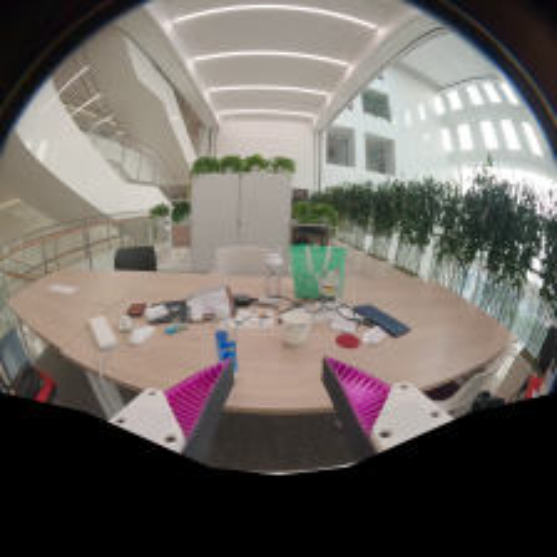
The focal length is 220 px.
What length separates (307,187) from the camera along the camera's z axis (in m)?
8.037

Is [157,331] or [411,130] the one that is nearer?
[157,331]

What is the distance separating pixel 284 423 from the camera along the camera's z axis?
1.391m

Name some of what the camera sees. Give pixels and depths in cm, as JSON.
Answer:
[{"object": "blue cup", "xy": [227, 349], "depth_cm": 51.0}, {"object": "white cup", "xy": [297, 324], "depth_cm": 65.1}, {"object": "long wooden table", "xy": [274, 369], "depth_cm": 57.8}, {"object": "green pitcher", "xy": [317, 262], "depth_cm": 102.4}]

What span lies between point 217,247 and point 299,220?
139.5 centimetres

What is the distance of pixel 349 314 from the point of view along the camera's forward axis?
91.5 cm

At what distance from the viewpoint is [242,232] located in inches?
130.90

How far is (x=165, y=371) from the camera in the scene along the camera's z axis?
505mm

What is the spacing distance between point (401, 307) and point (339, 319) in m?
0.416

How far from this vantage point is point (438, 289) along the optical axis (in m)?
1.300

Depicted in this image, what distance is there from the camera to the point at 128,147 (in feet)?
11.244

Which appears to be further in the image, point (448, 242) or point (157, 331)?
point (448, 242)

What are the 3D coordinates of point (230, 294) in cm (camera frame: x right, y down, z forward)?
(-22.9, 8.0, 98.1)

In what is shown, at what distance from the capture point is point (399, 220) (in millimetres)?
3213

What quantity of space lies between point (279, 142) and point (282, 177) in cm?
574.6

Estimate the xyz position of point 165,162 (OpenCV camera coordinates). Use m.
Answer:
(-3.845, -3.842, 5.795)

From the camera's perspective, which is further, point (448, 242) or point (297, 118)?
point (297, 118)

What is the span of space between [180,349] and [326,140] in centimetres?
896.8
